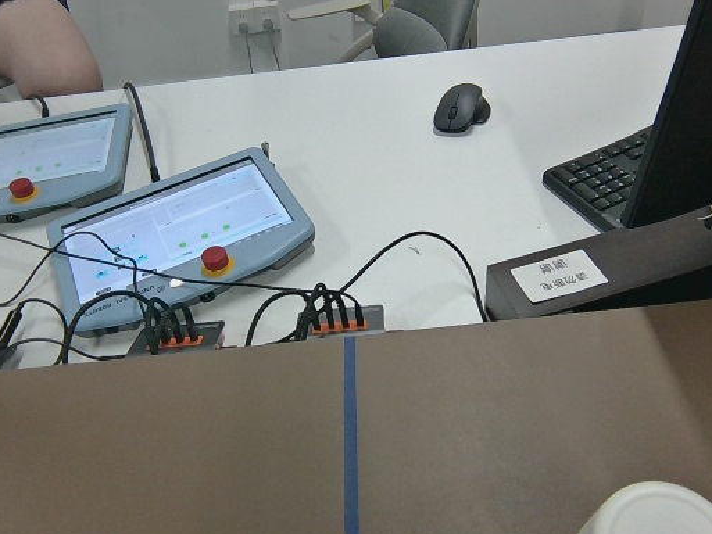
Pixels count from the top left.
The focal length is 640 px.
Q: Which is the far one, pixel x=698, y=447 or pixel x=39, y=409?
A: Pixel x=39, y=409.
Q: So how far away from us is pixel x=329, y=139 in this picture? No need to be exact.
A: 38 in.
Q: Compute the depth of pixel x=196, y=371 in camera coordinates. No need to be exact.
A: 21 in.
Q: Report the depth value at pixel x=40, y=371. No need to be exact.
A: 22 in.
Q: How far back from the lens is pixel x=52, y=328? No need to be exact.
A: 29 in.
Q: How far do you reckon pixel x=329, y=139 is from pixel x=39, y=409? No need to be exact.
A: 22 in.
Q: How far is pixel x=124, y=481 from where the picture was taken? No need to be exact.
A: 19 in.
